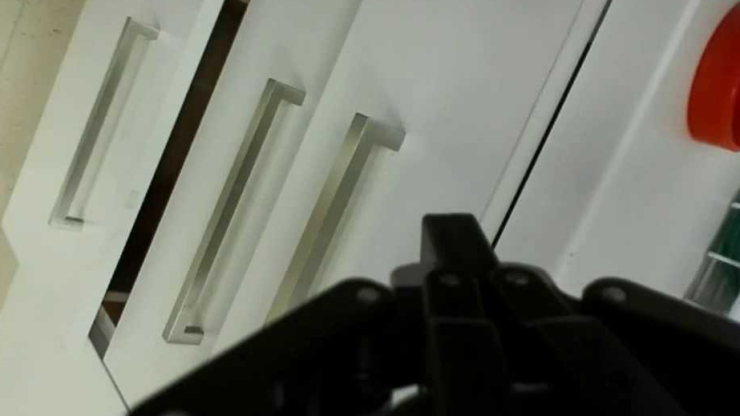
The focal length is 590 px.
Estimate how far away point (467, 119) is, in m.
0.348
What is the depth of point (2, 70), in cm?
90.2
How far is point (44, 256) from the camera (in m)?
0.740
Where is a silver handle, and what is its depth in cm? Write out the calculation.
Position in the image: (184, 329)
Endpoints: (178, 343), (287, 85)
Apparent span = sqrt((287 - 178)**2 + (343 - 85)**2) = 280 px
True span ~ 27.0 cm
Distance = focal length * true span / apparent span = 590 * 27.0 / 280 = 56.9 cm
